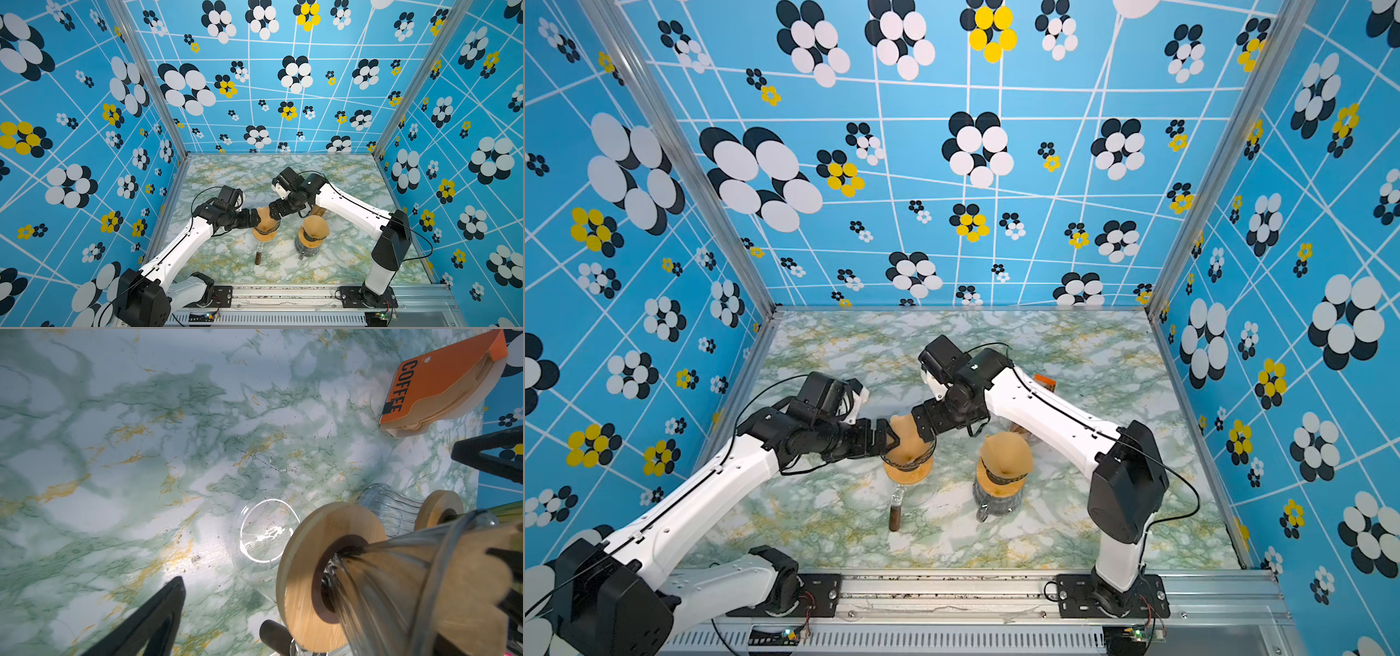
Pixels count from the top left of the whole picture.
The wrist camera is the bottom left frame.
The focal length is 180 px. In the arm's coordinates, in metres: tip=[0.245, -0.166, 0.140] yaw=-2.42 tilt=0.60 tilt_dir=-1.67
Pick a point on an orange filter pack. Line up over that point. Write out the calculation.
Orange filter pack: at (441, 382)
Going straight down, the gripper lands at: (219, 519)
Error right in the image ≈ 0.286 m
Error up in the image ≈ 0.163 m
Image right, in the arm's axes = (cos(yaw), sin(yaw)) = (cos(-2.42), sin(-2.42)) = (-0.751, -0.661)
Image up, in the arm's axes = (-sin(yaw), cos(yaw)) = (0.661, -0.751)
Move = error right × image right + error up × image up = 0.286 × (-0.751, -0.661) + 0.163 × (0.661, -0.751) = (-0.107, -0.311) m
New position = tip + move = (0.245, -0.166) + (-0.107, -0.311) = (0.138, -0.477) m
Length of the move = √((-0.107)² + (-0.311)²) = 0.329 m
Lined up before moving (within 0.02 m)? 0.329 ≥ 0.02, so no
